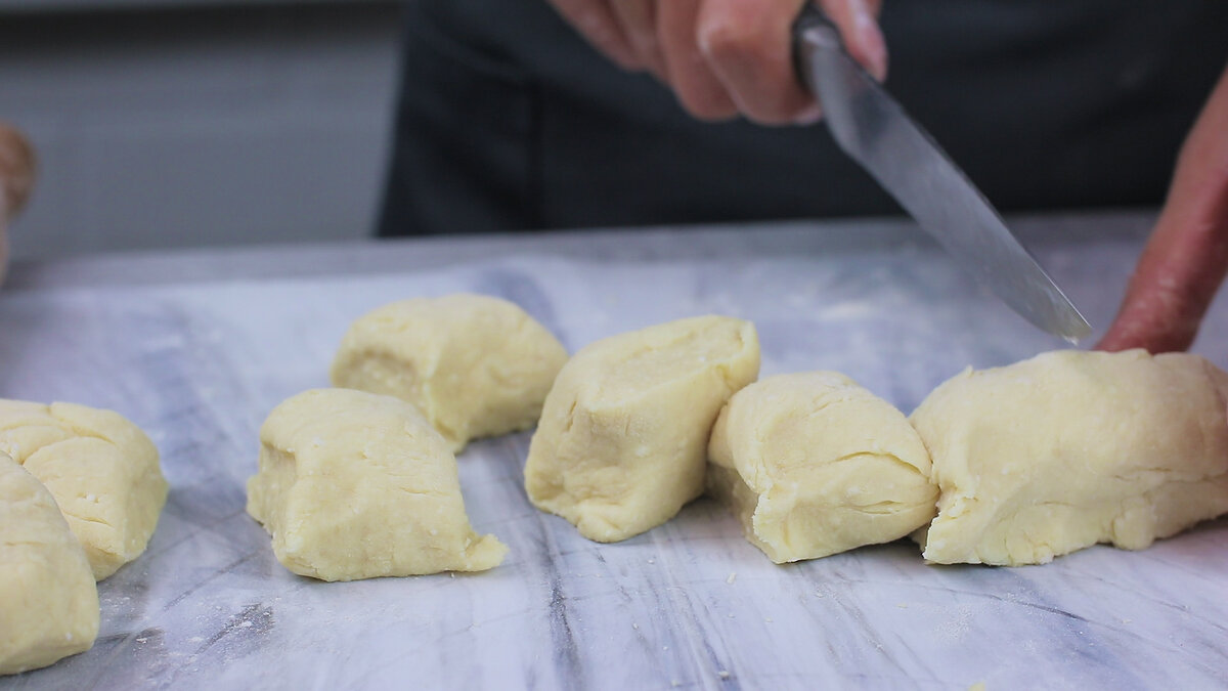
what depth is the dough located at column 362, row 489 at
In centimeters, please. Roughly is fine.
56 cm.
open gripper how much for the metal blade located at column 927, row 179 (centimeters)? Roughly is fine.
2 cm.
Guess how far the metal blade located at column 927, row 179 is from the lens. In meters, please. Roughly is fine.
0.64 m.
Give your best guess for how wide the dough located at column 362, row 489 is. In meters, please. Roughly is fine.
0.06 m.
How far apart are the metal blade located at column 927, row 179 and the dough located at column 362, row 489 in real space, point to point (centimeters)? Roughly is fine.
22 cm.
